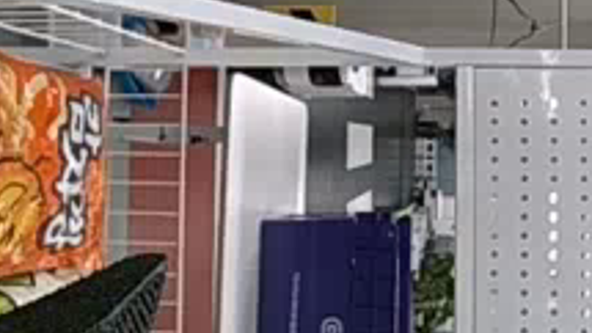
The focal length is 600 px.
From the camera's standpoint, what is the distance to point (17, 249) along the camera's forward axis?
42.0cm

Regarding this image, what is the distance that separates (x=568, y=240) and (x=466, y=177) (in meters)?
0.10

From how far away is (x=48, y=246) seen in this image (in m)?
0.45

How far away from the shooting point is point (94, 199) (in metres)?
0.51

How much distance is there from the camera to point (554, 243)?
0.49m

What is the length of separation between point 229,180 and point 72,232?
32.49 inches

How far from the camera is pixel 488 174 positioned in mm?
500

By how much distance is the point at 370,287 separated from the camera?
1.35m

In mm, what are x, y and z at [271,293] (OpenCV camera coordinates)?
(-49, 289, 1438)

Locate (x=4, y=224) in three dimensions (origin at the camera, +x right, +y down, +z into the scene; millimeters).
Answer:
(-172, 33, 396)

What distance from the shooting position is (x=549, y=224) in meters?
0.49

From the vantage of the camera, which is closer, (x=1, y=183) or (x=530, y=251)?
(x=1, y=183)

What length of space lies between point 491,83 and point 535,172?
0.09 metres

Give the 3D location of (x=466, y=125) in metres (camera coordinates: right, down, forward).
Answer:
(0.149, -0.036, 0.503)

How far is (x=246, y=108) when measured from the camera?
4.502 ft

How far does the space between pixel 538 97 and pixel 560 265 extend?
14.6 cm

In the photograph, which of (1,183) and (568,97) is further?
(568,97)

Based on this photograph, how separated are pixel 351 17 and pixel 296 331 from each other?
1.24 meters

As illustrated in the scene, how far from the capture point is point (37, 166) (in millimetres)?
418

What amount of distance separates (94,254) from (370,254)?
88.7 cm
